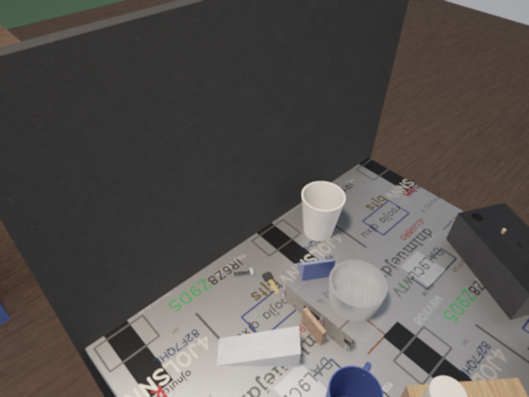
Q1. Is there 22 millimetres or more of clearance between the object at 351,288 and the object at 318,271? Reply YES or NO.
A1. NO

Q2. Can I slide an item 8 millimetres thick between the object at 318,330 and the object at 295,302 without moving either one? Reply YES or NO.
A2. NO

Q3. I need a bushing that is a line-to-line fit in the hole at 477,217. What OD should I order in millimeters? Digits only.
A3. 22

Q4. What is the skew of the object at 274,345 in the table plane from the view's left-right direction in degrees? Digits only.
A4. 0

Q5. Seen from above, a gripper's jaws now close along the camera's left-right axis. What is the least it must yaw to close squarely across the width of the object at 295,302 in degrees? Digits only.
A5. 47

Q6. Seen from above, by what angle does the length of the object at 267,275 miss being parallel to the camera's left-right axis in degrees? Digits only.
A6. 65

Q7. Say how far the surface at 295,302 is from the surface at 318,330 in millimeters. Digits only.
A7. 74

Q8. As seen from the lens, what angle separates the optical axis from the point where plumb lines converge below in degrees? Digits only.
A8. 47

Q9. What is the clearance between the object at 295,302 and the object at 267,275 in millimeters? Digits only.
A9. 13

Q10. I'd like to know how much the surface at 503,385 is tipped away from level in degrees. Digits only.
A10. 0

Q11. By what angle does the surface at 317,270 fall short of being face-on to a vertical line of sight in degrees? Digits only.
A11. 90

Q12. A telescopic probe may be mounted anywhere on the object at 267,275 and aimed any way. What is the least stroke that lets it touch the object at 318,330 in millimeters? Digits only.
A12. 71

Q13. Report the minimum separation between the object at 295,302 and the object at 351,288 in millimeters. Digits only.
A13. 22

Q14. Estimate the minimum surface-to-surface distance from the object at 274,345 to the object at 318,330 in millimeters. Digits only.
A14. 26

